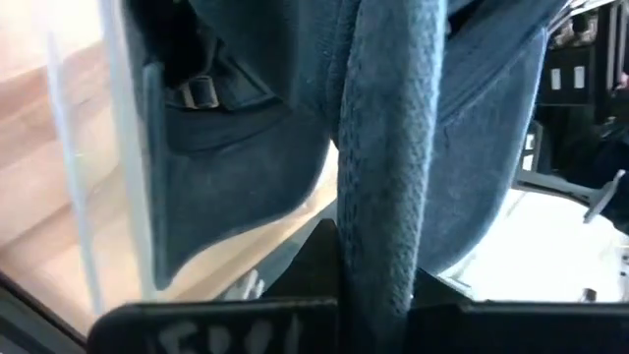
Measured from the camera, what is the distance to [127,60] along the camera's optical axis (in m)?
0.188

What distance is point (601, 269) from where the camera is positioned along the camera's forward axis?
146.90 inches

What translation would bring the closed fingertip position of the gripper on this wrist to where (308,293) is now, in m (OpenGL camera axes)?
(-0.012, -0.003, 0.048)

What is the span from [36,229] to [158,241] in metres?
0.064

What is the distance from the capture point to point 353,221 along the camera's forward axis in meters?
0.075

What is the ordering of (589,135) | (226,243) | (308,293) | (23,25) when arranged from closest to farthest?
(308,293), (23,25), (226,243), (589,135)

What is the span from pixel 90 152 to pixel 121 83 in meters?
0.045

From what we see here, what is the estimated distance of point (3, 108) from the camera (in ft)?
0.535

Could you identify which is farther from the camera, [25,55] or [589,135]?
[589,135]

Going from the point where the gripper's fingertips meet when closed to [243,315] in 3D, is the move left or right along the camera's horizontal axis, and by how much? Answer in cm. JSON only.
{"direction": "left", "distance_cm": 1.8}

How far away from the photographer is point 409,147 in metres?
0.064

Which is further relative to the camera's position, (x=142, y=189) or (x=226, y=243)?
(x=226, y=243)

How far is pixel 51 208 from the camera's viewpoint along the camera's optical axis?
0.182 metres

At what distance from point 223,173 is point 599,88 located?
0.761 metres

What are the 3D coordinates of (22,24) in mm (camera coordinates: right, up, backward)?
(-150, 79, -161)

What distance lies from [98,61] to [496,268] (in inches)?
110.92

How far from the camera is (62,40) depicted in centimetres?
17.0

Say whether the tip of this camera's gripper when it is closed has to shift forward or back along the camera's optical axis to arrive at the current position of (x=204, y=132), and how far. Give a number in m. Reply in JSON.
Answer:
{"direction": "forward", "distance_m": 0.101}

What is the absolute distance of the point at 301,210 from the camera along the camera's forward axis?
0.919 ft

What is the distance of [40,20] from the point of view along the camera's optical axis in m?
0.164

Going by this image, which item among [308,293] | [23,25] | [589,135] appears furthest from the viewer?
[589,135]

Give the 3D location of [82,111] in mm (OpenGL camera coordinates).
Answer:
(-135, 39, -181)

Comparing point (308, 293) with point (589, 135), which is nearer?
point (308, 293)

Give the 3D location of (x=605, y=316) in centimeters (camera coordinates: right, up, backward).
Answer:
(3.3, -1.6, -3.6)

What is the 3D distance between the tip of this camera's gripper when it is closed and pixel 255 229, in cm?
16.1

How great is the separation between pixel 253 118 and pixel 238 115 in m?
0.010

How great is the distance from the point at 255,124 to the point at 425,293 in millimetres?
184
